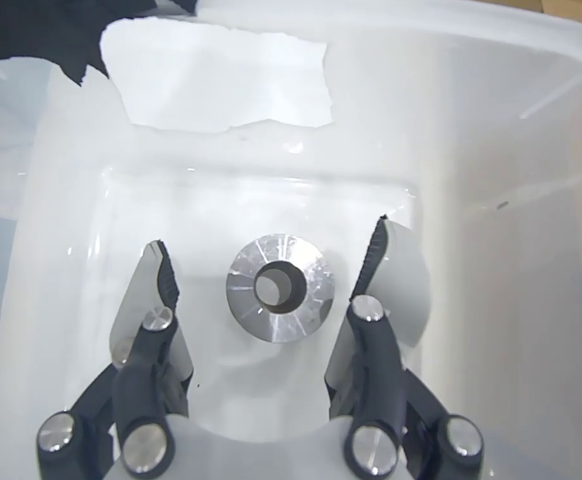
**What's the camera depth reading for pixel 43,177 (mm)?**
About 144 millimeters.

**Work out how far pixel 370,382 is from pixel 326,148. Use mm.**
About 102 millimeters.

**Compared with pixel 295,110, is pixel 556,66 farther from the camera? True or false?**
False.

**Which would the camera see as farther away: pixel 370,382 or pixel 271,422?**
Pixel 271,422.

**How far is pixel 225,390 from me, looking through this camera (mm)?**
About 147 millimeters.

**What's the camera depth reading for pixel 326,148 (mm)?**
About 140 millimeters.

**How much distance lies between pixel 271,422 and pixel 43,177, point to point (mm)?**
About 167 millimeters.

